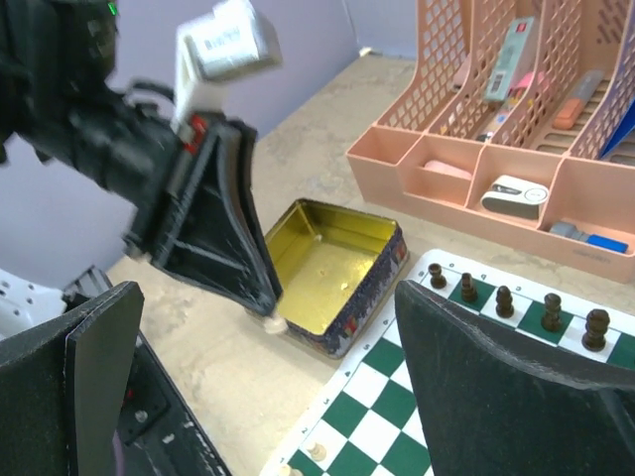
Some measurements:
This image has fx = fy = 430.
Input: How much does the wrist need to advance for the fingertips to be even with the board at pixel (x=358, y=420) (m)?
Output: It's 0.049 metres.
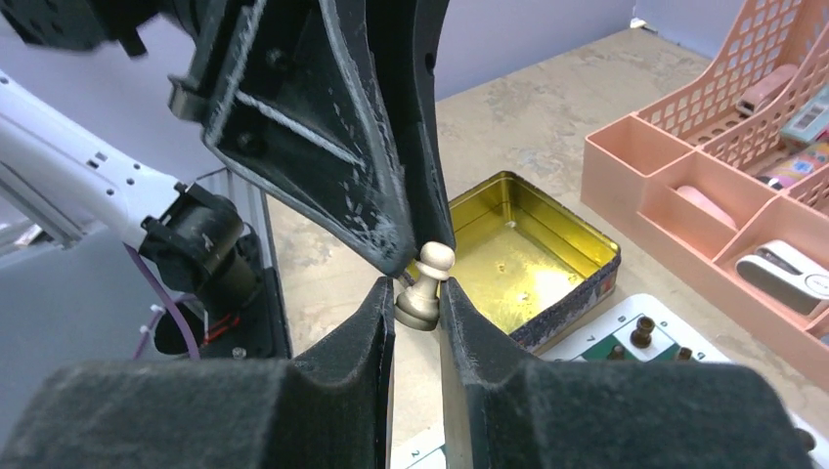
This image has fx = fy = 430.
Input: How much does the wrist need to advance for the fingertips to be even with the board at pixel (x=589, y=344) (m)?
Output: It's 0.084 metres.
